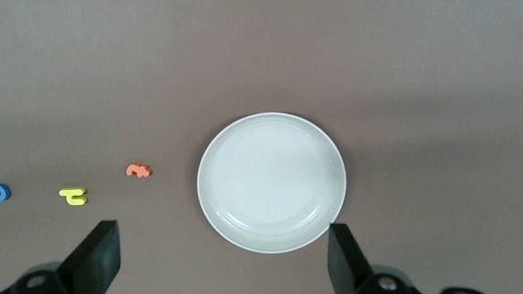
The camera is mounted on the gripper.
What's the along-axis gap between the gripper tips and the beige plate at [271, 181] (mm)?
~320 mm
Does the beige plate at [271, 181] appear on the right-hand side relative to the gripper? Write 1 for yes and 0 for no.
1
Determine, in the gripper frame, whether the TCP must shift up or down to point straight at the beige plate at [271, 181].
down
